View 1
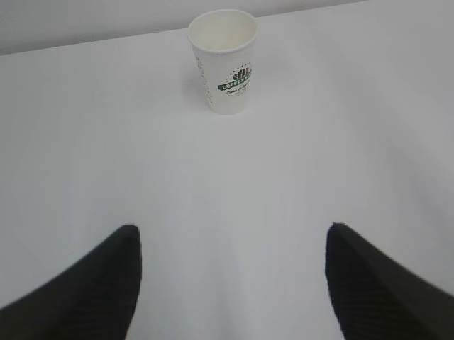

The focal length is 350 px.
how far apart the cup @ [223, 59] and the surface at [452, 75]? 358 mm
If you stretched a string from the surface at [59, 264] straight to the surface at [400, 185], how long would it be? 387 mm
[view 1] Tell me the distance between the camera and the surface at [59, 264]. 371 mm
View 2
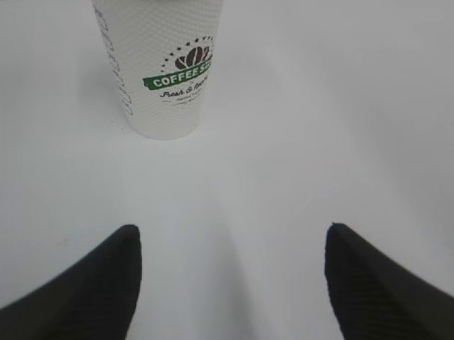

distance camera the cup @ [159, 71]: 209 mm
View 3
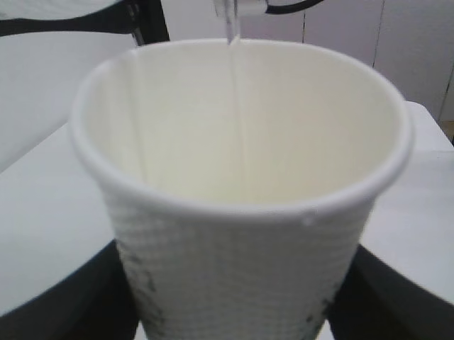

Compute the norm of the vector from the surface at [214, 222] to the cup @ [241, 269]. 13 mm
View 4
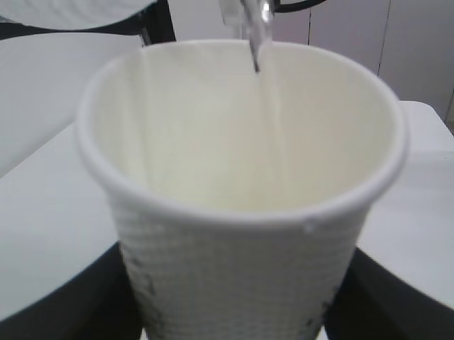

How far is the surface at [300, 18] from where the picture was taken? 1898 mm
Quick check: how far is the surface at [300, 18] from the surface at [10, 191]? 1794 mm
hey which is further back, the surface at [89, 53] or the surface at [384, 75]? the surface at [384, 75]
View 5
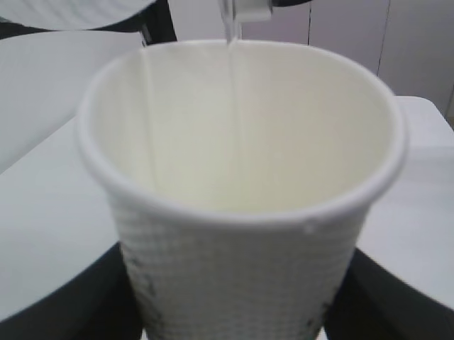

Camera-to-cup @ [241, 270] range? 65 mm
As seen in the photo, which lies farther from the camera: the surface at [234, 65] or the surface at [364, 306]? the surface at [234, 65]
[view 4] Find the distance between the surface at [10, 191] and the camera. 434 mm
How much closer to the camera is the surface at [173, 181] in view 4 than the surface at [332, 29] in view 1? 484 mm
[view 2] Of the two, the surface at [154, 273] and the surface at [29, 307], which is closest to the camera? the surface at [29, 307]
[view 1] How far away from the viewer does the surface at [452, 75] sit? 522 mm
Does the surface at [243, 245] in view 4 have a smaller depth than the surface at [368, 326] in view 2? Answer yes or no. yes
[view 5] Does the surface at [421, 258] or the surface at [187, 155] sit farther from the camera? the surface at [421, 258]
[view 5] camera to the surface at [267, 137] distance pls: 129 mm
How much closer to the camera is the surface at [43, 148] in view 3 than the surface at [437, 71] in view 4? 1231 mm
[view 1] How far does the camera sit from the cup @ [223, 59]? 406 mm
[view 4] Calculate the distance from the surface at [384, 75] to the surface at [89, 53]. 1666 mm
